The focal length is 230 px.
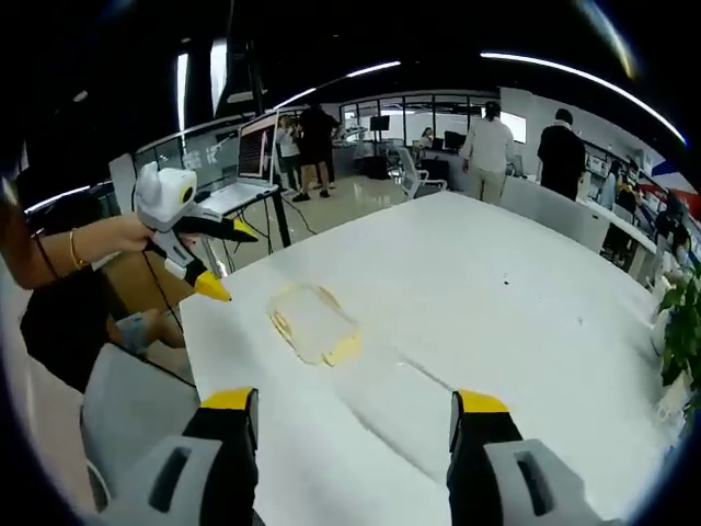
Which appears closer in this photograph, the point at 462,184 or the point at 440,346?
the point at 440,346

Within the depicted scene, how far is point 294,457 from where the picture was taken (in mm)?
203

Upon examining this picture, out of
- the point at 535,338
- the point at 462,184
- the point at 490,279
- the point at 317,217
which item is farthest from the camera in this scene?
the point at 462,184

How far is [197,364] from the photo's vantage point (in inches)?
12.15

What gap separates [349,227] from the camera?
2.275 feet

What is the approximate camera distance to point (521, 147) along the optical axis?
2.658 m

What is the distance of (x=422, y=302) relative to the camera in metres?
0.404

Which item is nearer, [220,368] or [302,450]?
[302,450]

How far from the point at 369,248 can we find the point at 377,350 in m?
0.310

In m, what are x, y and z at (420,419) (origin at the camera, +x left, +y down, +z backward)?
(-0.082, 0.170, -0.236)

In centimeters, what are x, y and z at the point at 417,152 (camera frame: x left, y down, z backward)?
(-127.5, -248.3, -388.4)

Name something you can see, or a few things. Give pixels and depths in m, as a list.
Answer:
- laptop (246, 164): 0.680 m

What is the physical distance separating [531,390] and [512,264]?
35.5 cm

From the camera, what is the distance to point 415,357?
0.312 metres

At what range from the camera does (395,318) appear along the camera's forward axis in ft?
1.246

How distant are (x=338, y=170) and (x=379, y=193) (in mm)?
1400

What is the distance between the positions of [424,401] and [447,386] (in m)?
0.040

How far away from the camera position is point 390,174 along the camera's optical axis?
14.506 ft
